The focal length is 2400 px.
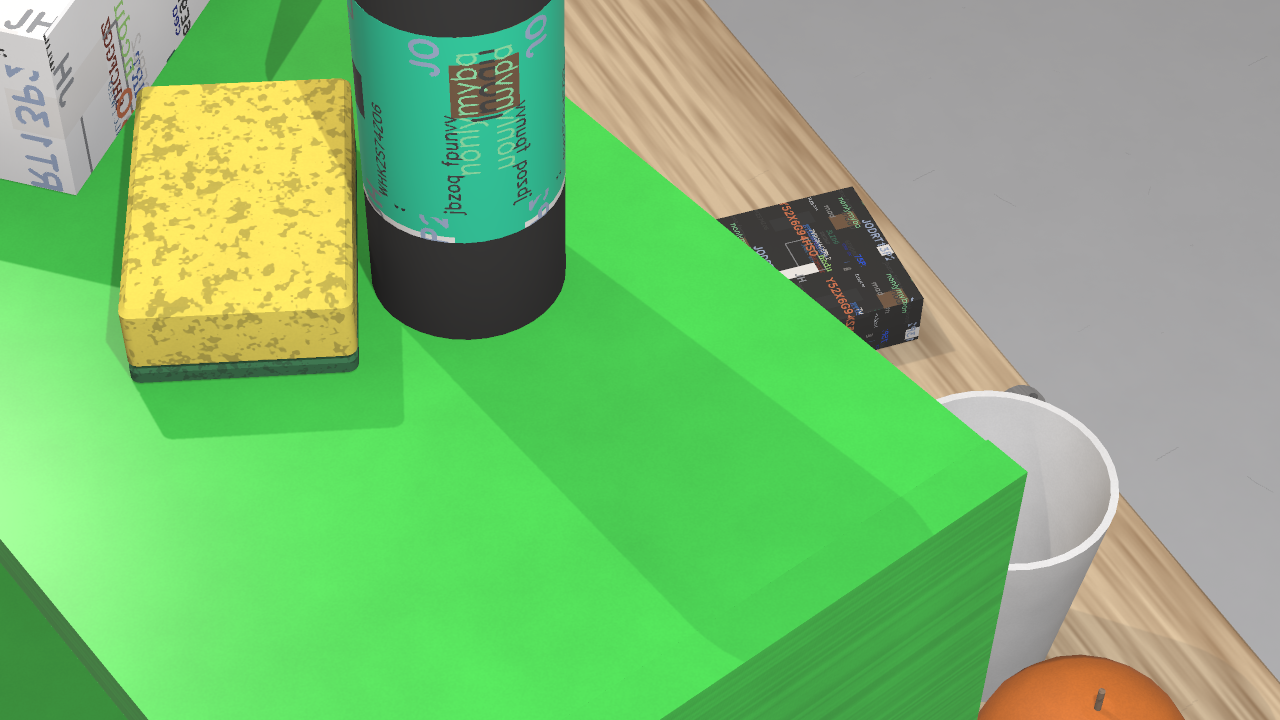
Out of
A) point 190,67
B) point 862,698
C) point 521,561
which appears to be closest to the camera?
point 521,561

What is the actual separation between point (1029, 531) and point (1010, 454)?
0.120 ft

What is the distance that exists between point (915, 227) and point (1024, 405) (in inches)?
53.12

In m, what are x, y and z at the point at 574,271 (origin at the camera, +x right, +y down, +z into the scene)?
(-0.020, -0.027, 0.741)

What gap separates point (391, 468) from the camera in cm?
68.4

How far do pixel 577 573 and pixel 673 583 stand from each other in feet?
0.087

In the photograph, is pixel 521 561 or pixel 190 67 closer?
pixel 521 561

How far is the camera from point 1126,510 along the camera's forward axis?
100.9 centimetres

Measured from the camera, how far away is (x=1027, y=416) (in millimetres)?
920

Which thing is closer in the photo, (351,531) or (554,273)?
(351,531)

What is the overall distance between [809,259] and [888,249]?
37 millimetres

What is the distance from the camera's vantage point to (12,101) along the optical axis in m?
0.738

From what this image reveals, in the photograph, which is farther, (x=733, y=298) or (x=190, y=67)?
(x=190, y=67)

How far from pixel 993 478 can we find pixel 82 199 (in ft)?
0.983

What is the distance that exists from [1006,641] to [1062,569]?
0.156 ft

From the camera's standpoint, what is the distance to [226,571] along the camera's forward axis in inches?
25.89

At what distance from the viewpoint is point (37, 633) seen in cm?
93.4

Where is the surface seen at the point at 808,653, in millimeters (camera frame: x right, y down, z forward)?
(46, 81, 662)

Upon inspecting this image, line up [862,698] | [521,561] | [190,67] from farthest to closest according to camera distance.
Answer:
[190,67] → [862,698] → [521,561]

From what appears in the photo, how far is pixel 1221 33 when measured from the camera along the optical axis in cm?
246.5

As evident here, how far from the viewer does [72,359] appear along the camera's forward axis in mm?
712

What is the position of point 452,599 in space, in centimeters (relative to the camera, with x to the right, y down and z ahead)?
(-5.1, 6.5, 65.2)

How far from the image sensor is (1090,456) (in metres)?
0.905
